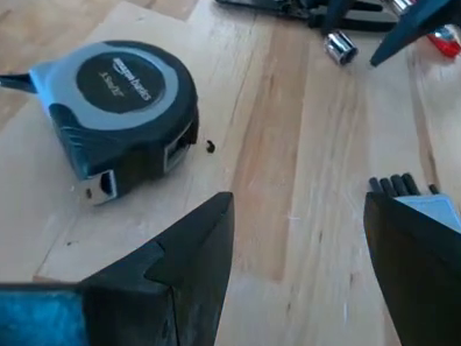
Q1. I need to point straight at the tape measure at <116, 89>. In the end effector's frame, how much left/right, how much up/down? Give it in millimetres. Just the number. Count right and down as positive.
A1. (-71, -25)

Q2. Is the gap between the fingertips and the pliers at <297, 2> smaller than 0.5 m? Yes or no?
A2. Yes

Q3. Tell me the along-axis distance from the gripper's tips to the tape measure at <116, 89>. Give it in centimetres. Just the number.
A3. 5.1

